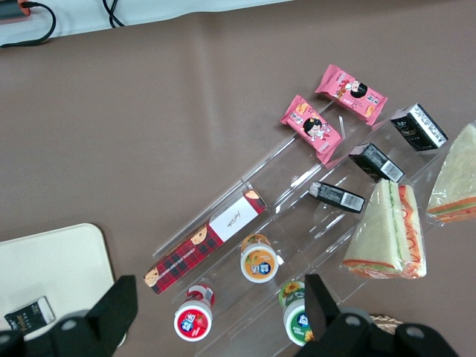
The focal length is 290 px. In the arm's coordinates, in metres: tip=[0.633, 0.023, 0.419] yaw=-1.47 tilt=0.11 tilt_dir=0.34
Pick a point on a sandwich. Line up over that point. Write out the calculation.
Sandwich: pixel (385, 249)
Where the gripper would land: (241, 207)
Gap right in the image: about 0.177 m
Gap up in the image: about -0.040 m
Image right, in the arm's axes = (cos(yaw), sin(yaw)) = (cos(-1.47), sin(-1.47)) = (0.101, -0.995)
Image up, in the arm's axes = (-sin(yaw), cos(yaw)) = (0.995, 0.101)
Move = gap right * image right + gap up * image up = 0.177 * (0.101, -0.995) + (-0.040) * (0.995, 0.101) = (-0.022, -0.180) m
Target = tip + move = (0.633, 0.023) + (-0.022, -0.180) = (0.611, -0.157) m
Distance to move = sqrt((-0.022)^2 + (-0.180)^2) = 0.181 m
Lined up before the move (within 0.02 m)? 0.181 >= 0.02, so no
